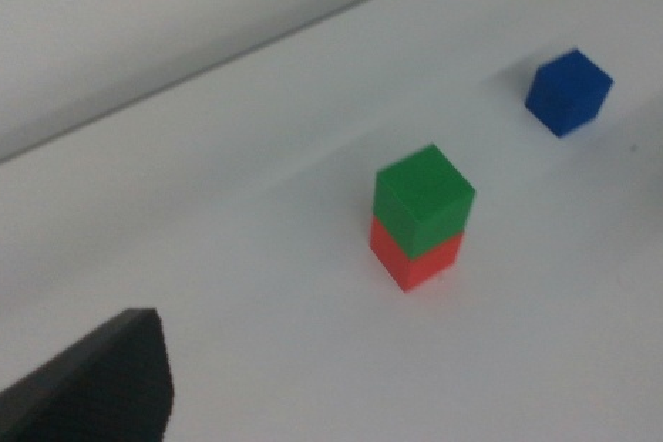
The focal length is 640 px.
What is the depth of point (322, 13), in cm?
76.0
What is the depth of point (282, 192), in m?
0.548
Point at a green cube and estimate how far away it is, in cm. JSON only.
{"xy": [424, 192], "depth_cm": 42.7}
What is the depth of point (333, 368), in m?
0.460
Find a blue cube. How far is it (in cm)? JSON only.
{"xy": [569, 88], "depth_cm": 58.5}
